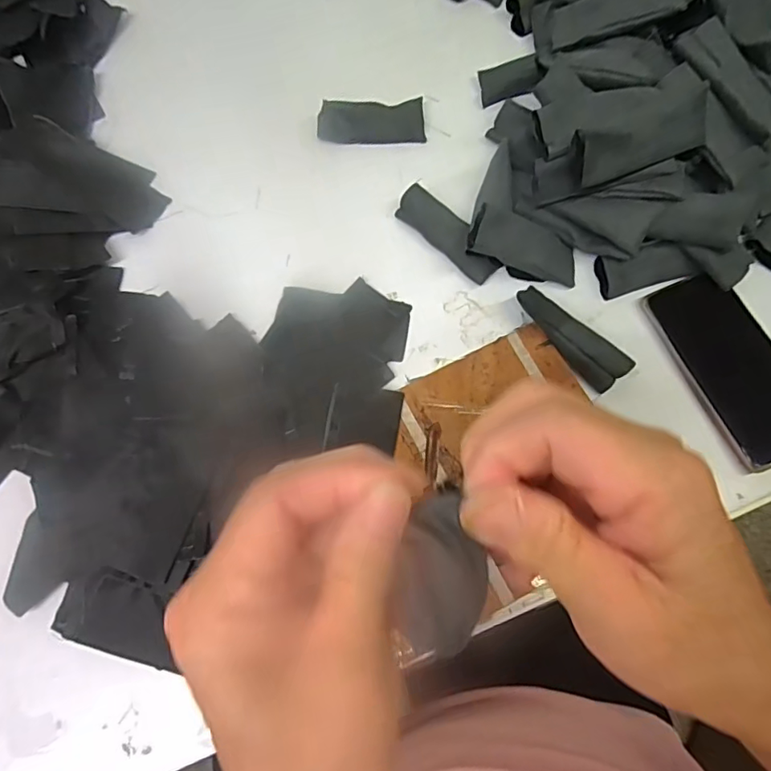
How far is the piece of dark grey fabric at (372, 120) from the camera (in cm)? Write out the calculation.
Edge pixels: (316, 124), (423, 120)
Actual span: about 10.3 cm
Span in pixels = sqrt((423 - 316)^2 + (124 - 120)^2) = 107 px
Focal length: about 520 px
Distance from the camera = focal length * actual span / span in pixels = 520 * 10.3 / 107 = 50.1 cm
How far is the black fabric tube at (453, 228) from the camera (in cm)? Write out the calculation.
Edge pixels: (402, 196), (494, 273)
Actual span: about 10.6 cm
Span in pixels = sqrt((494 - 402)^2 + (273 - 196)^2) = 120 px
Distance from the camera = focal length * actual span / span in pixels = 520 * 10.6 / 120 = 45.9 cm
